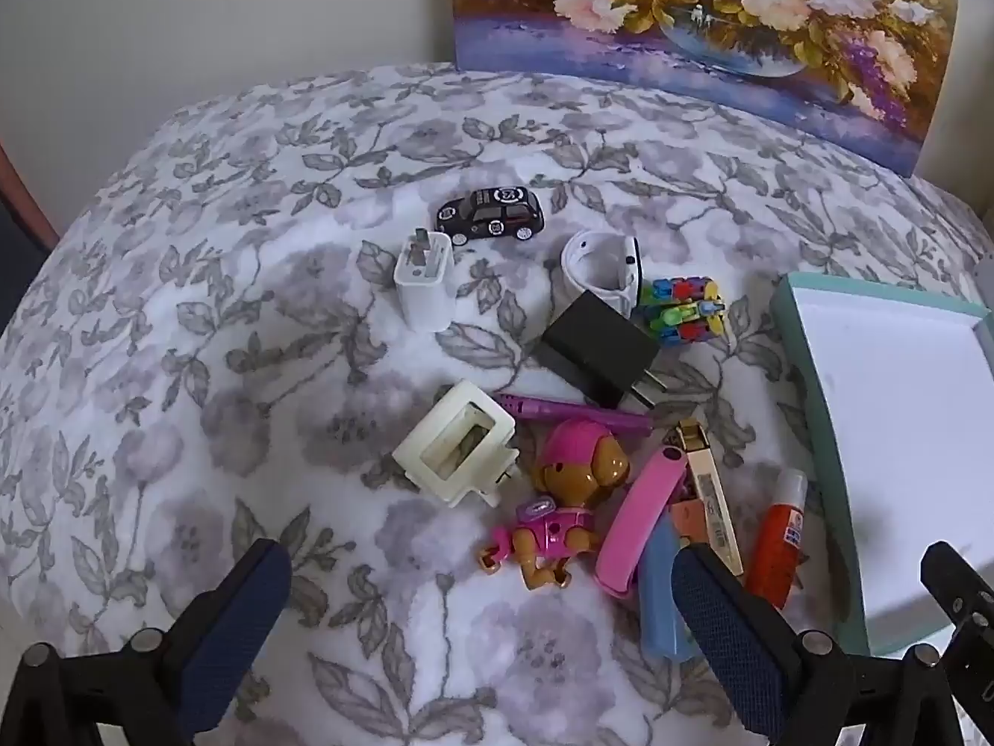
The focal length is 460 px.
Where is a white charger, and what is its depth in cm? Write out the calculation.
Location: (425, 258)
Opposite edges: (394, 281), (451, 279)
Span in the image = sqrt((451 - 394)**2 + (281 - 279)**2) = 57 px
Physical span ~ 3.0 cm
Depth = focal length * physical span / span in the image = 460 * 3.0 / 57 = 24.2 cm
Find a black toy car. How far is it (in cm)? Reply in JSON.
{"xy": [488, 213], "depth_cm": 27.8}
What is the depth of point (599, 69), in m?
0.388
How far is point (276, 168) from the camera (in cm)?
36.7
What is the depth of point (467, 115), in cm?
37.4
